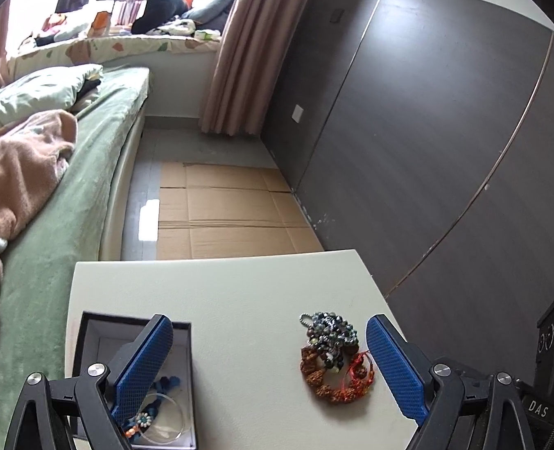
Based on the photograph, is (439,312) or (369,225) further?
(369,225)

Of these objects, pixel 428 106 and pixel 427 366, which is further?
pixel 428 106

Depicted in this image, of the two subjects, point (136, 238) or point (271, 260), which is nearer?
point (271, 260)

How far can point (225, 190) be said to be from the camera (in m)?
1.19

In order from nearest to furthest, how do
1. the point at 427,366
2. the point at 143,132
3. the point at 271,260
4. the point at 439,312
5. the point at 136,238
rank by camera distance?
the point at 427,366 → the point at 271,260 → the point at 439,312 → the point at 136,238 → the point at 143,132

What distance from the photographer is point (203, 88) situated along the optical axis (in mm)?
1402

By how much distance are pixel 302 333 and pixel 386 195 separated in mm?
635

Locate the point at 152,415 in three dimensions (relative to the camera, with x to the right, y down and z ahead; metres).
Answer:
(-0.110, 0.167, 0.156)

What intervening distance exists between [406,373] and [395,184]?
2.533ft

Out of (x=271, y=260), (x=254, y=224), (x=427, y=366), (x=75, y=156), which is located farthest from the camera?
(x=254, y=224)

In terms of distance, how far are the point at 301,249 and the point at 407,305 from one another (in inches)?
19.67

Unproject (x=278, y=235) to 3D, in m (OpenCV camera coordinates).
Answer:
(0.005, 0.045, 1.066)

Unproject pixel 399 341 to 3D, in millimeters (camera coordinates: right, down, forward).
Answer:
(49, 45, 83)

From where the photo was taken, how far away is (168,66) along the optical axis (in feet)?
3.97

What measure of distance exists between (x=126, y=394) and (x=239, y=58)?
154.6 cm

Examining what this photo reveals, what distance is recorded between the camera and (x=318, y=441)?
0.615ft

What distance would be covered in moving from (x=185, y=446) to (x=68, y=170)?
48.3 cm

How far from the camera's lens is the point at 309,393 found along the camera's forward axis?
0.23 m

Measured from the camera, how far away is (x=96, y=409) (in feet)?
0.14

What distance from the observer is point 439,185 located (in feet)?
1.94

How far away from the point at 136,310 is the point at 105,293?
0.04 m

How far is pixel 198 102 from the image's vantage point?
1.46 metres

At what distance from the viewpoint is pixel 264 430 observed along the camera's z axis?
18.6 cm
